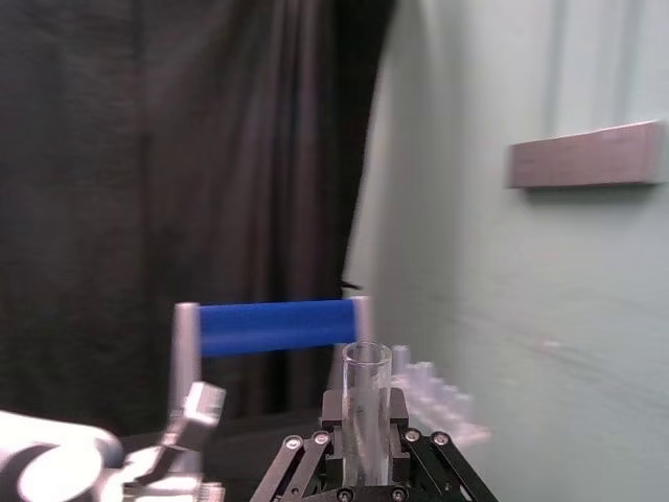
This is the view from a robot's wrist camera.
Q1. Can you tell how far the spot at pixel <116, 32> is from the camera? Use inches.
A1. Approx. 42.0 inches.

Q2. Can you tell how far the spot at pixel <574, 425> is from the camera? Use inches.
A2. Approx. 26.3 inches.

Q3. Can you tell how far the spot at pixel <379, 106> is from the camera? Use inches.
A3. Approx. 41.7 inches.

